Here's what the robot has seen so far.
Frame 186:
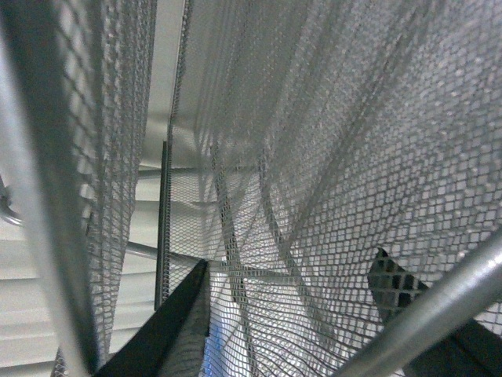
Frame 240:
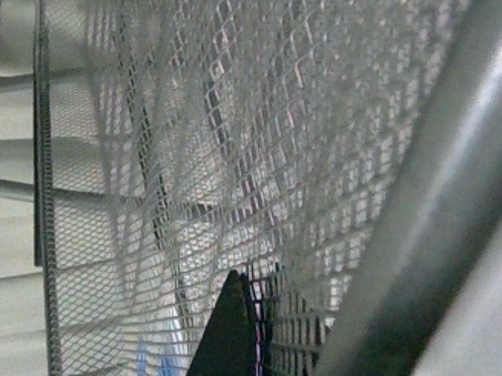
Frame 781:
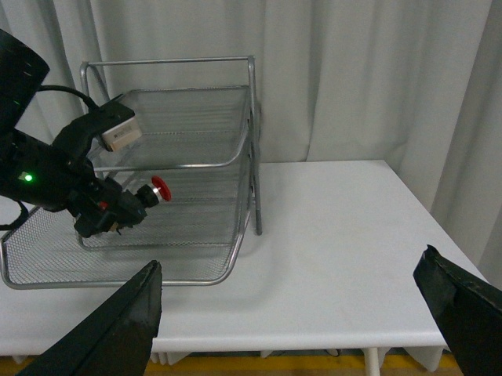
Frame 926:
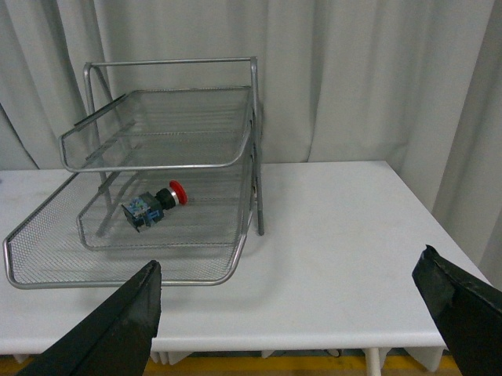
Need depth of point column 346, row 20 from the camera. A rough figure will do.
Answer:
23 in
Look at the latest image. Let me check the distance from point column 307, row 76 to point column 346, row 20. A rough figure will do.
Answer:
5 in
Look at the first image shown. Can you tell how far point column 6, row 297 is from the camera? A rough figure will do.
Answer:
19 in
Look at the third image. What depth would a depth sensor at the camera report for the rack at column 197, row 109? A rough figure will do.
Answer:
26 in
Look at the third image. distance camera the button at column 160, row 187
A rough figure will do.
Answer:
15 in
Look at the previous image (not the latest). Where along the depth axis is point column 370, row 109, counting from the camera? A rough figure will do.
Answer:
26 in
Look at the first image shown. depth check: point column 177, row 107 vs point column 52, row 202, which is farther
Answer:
Point column 177, row 107
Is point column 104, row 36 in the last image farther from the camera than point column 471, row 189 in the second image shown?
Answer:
Yes
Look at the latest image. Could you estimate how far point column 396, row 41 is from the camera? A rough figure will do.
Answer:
24 in
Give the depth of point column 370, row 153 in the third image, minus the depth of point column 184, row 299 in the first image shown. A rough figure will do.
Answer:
26 in
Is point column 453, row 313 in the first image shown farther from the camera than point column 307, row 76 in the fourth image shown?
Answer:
No
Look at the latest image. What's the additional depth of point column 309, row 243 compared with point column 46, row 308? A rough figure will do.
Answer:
4 in
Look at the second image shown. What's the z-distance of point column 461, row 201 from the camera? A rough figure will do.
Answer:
3 in
